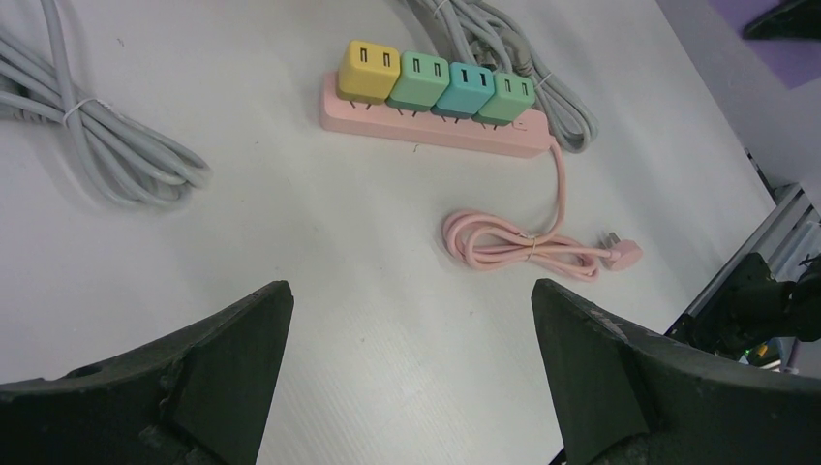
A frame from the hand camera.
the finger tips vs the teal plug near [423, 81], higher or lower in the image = Lower.
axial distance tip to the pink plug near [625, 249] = 0.176 m.
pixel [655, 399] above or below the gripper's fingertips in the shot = Below.
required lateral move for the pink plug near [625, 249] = Right.
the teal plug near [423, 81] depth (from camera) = 0.324 m.
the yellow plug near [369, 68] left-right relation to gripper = Left.
